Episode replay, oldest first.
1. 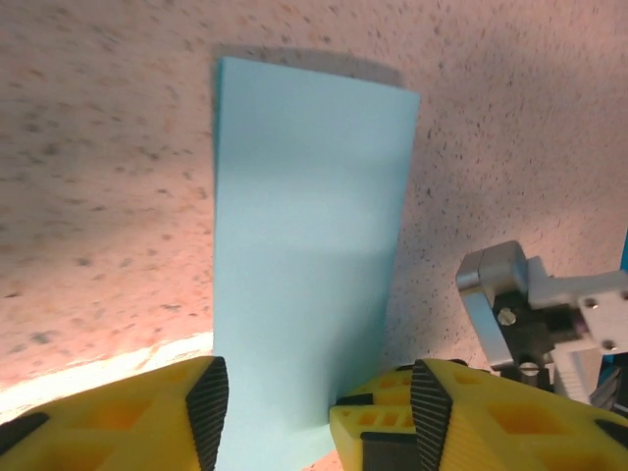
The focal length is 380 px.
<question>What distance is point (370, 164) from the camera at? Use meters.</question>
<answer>0.188</answer>
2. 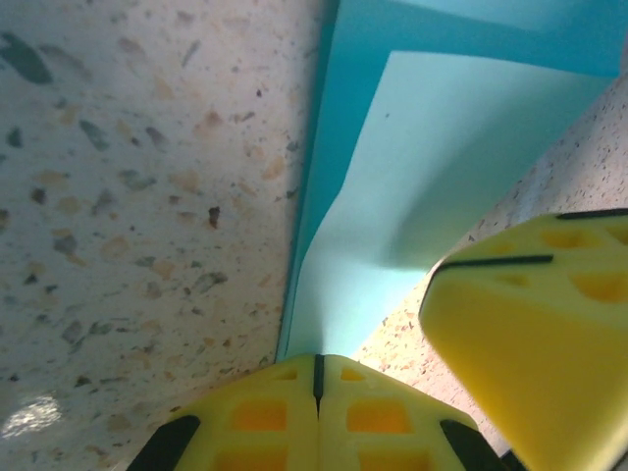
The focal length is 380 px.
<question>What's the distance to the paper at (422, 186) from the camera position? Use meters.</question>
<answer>0.083</answer>
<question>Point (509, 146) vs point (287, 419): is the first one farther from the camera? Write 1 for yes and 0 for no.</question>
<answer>1</answer>
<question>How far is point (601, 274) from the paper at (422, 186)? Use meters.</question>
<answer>0.036</answer>
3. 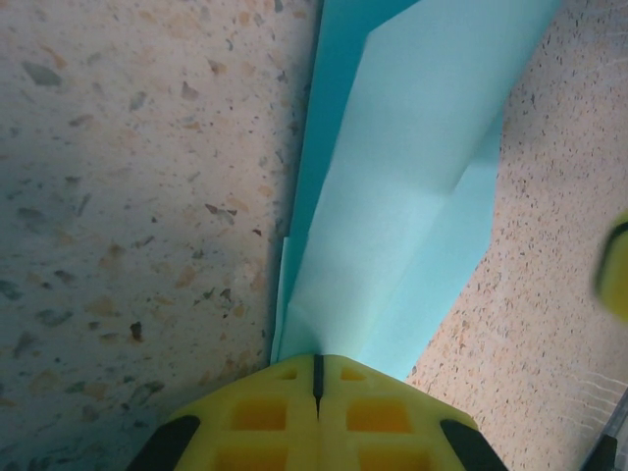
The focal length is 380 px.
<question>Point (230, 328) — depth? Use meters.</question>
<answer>0.079</answer>
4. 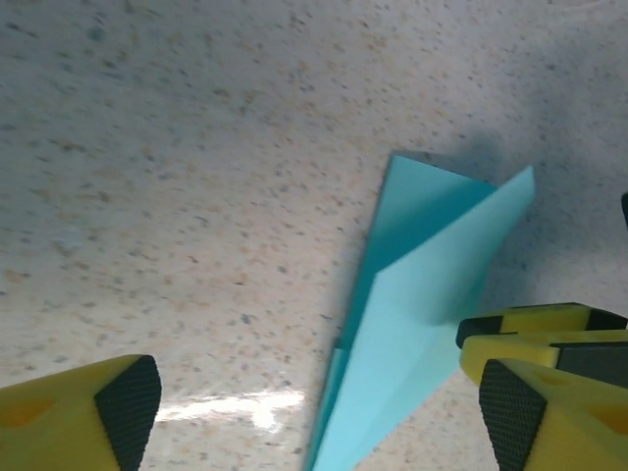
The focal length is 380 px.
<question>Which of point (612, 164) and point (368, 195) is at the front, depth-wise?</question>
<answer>point (368, 195)</answer>
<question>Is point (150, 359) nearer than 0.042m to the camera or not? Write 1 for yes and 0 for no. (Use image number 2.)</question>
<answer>0</answer>
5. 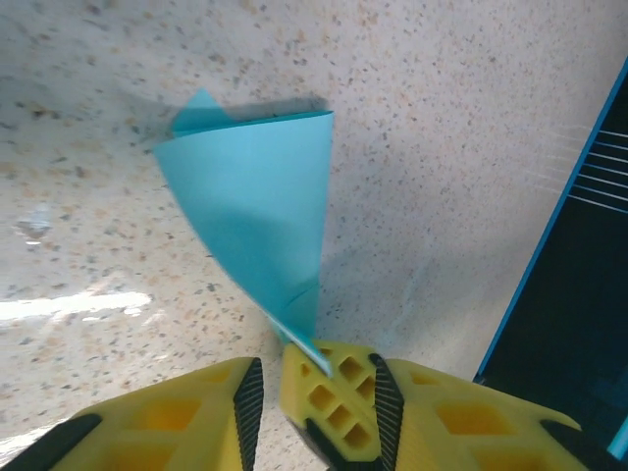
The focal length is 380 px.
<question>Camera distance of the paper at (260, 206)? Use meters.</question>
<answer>0.167</answer>
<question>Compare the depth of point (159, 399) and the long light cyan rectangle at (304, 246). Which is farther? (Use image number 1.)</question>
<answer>long light cyan rectangle at (304, 246)</answer>
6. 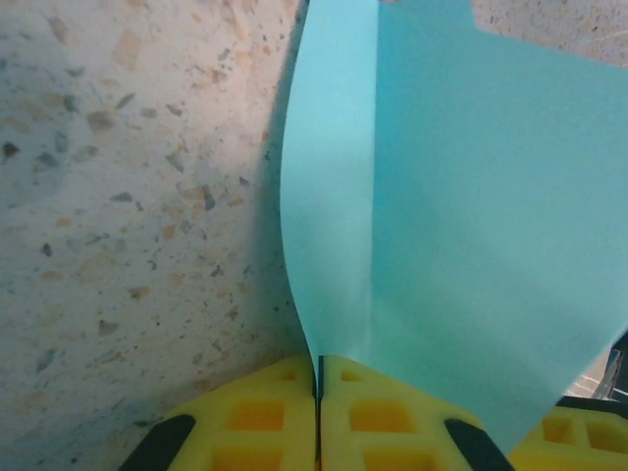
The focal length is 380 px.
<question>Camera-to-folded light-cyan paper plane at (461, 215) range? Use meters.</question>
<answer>0.096</answer>
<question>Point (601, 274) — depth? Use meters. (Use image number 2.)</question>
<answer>0.066</answer>
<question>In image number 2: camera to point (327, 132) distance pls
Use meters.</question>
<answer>0.064</answer>
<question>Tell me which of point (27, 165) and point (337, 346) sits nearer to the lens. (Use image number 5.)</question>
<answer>point (27, 165)</answer>
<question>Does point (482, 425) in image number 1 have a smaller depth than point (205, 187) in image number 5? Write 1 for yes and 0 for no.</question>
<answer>1</answer>
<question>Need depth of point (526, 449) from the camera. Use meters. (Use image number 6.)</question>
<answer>0.103</answer>
